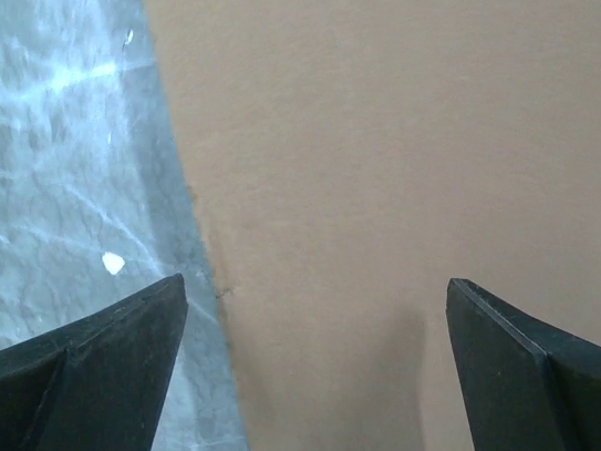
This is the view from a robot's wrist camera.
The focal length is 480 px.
Query: Where along the depth axis is the surface at 559,422, counting from the camera?
Result: 7 cm
Query: Where along the depth axis is the surface at 522,432, counting from the camera?
Result: 9 cm
Query: Where along the depth axis is the surface at 458,314, counting from the camera?
Result: 13 cm
Query: Where along the depth axis is the surface at 301,183, counting from the camera?
Result: 14 cm
Query: Where along the depth axis is the surface at 63,72, counting from the camera?
Result: 23 cm
Query: Where along the depth axis is the surface at 146,69, counting from the camera?
Result: 23 cm
Query: What depth would a depth sensor at the camera report for the surface at 376,391?
Result: 14 cm
